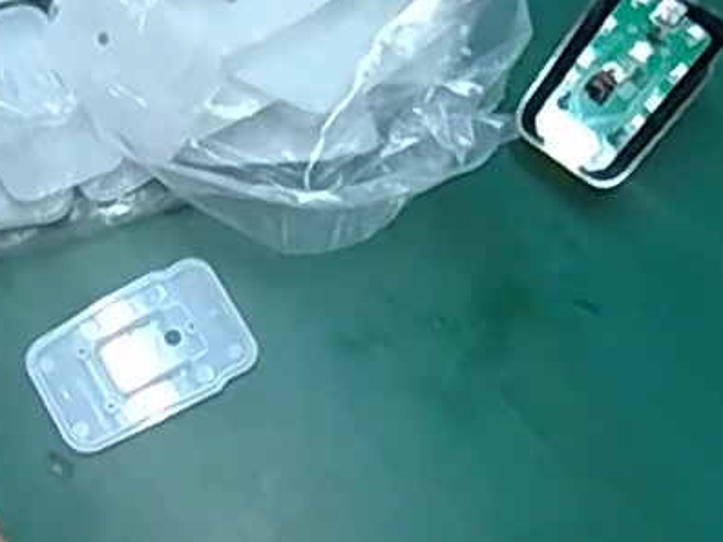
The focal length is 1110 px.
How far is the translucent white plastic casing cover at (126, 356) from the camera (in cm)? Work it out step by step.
Edges: (46, 411), (237, 307)
Real span: about 7.2 cm
Apparent span = sqrt((237 - 46)^2 + (411 - 307)^2) = 217 px
Distance from the camera = focal length * real span / apparent span = 1110 * 7.2 / 217 = 36.8 cm
